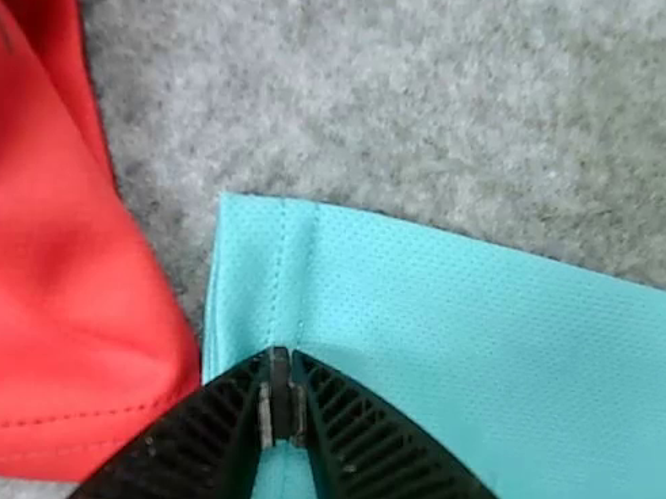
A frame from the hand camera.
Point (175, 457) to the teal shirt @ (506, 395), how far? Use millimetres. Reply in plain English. distance from point (175, 457) to the teal shirt @ (506, 395) is roughly 70 millimetres
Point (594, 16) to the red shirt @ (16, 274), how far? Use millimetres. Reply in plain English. distance from point (594, 16) to the red shirt @ (16, 274) is roughly 121 millimetres
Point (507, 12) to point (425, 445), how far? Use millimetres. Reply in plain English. distance from point (507, 12) to point (425, 445) is roughly 87 millimetres
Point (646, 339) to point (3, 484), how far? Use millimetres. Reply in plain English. distance from point (646, 339) to point (3, 484) is roughly 136 millimetres
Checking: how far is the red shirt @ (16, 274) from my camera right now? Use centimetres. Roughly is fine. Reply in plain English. The camera sees the red shirt @ (16, 274) at a depth of 10 centimetres.
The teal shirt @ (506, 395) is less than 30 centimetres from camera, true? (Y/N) Y.
